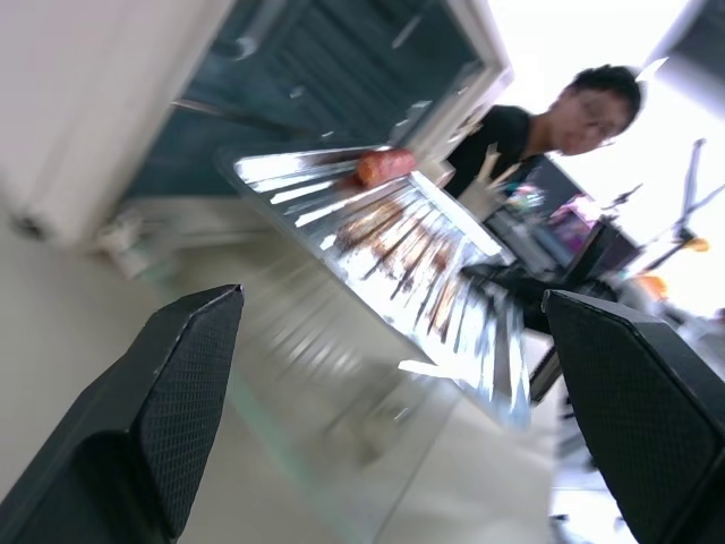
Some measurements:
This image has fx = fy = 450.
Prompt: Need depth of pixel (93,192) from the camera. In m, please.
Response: 0.167 m.

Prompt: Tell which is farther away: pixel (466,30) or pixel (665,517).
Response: Pixel (466,30).

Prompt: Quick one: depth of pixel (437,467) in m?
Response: 0.269 m.

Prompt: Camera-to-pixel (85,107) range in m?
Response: 0.156 m.

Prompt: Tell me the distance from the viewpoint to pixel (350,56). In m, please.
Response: 0.432 m.

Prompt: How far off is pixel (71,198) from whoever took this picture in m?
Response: 0.172 m.

